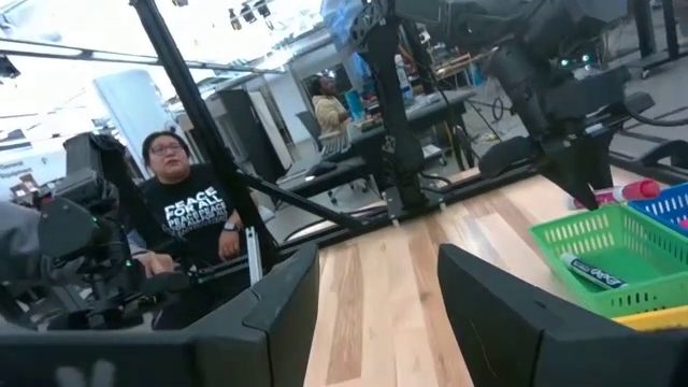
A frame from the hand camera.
Operator: Depth check: is the surface at (39,134) in front of the surface at (362,318) from the camera's point of view?
Robot: no
Operator: Can you tell how far the surface at (546,43) is from the camera (inches)? Round it.
Robot: 14 inches
Operator: Between the surface at (546,43) and the surface at (313,233), what's the distance (inches)? Round it.
Robot: 25 inches
